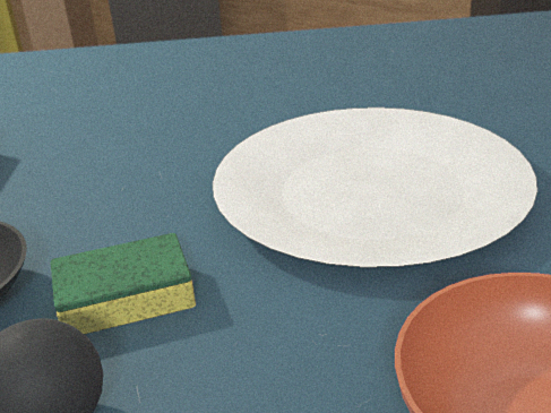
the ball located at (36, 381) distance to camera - 37 centimeters
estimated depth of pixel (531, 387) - 41 centimeters
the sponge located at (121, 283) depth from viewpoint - 48 centimeters
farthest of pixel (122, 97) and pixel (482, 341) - Pixel (122, 97)
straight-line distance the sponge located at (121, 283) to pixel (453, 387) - 22 centimeters
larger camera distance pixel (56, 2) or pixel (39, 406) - Pixel (56, 2)
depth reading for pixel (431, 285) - 50 centimeters
